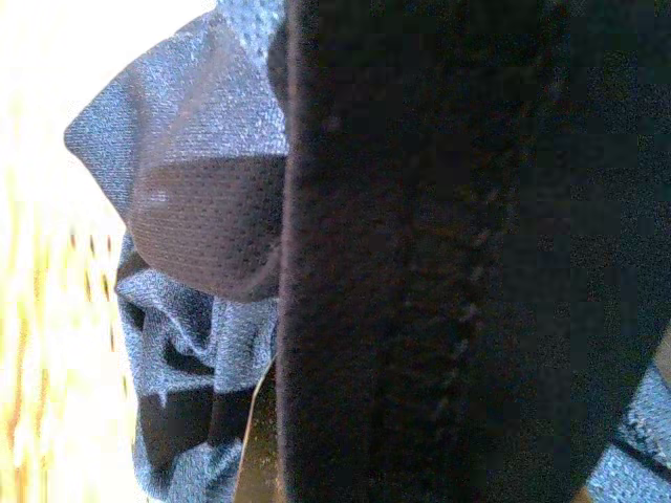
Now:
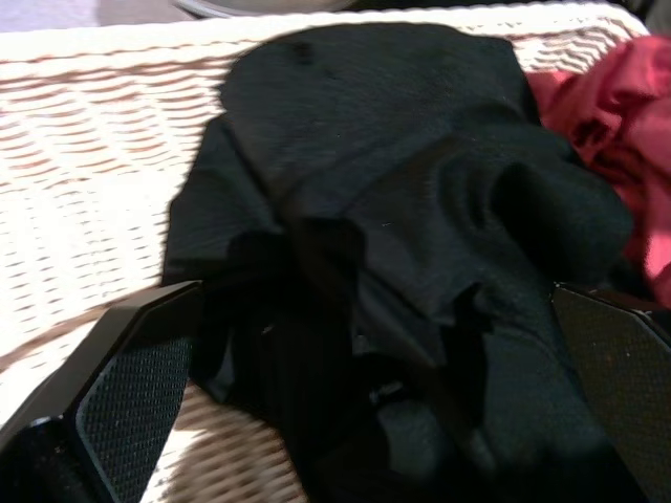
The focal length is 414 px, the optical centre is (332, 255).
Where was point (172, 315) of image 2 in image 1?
on the gripper
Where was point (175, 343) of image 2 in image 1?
on the gripper
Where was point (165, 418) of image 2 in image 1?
on the gripper
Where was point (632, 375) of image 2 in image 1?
on the gripper
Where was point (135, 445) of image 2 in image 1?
on the gripper
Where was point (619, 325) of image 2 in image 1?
on the gripper
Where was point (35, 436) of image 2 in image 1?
on the gripper
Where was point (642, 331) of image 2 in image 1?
on the gripper
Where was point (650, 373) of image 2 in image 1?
on the gripper
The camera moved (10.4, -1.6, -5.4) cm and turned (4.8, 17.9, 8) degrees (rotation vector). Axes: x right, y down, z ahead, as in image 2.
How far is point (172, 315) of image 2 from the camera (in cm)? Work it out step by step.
Same point in image 1: it moves with the camera, so can't triangulate
Depth by eye: about 9.2 cm
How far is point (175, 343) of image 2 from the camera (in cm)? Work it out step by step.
Same point in image 1: it moves with the camera, so can't triangulate
Depth by eye: about 9.3 cm
